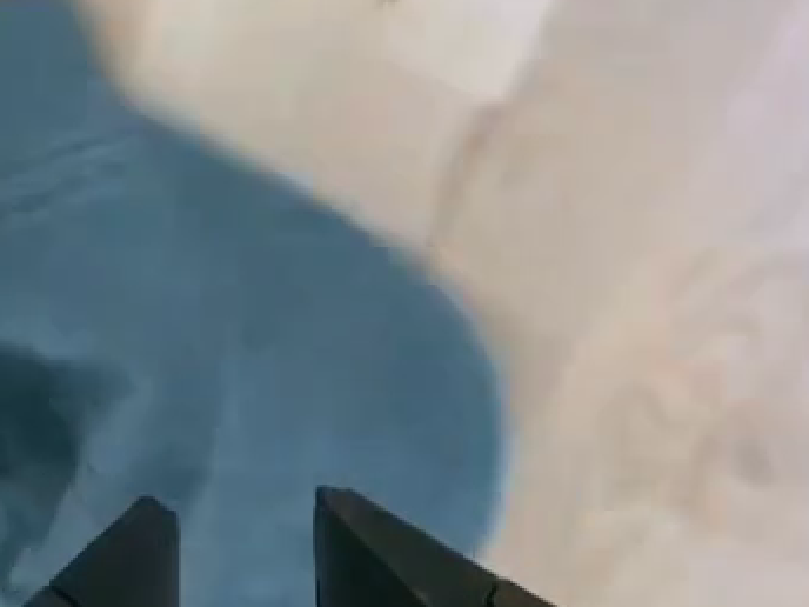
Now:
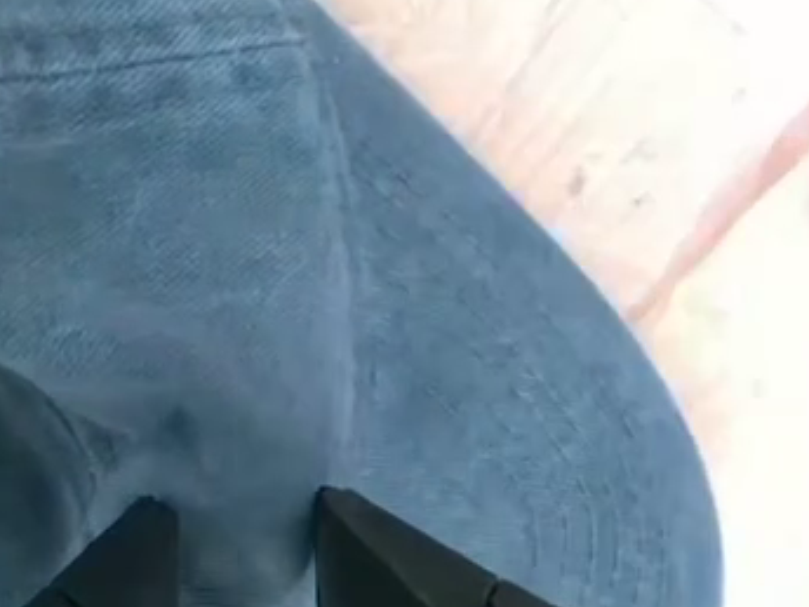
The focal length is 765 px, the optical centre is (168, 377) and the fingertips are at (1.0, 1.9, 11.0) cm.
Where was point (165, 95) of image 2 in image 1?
[68, 187]
